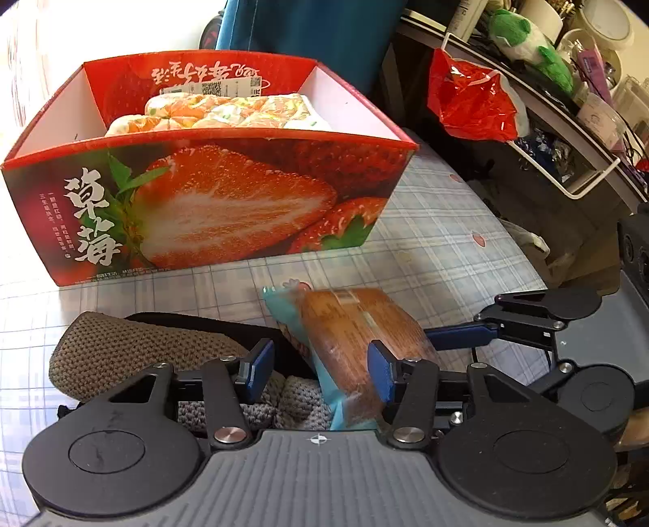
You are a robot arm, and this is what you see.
Of pixel x=346, y=406 and pixel x=285, y=324, the camera is closer to pixel x=346, y=406.
Judging by eye, pixel x=290, y=315 is 20.4 centimeters from the camera.
Pixel x=482, y=136 sits 37.4 centimeters from the camera.
Measured from the camera, pixel x=419, y=72 is 65.8 centimeters away.
Straight-line distance, pixel x=280, y=172 to pixel x=482, y=136: 35.1 centimeters.
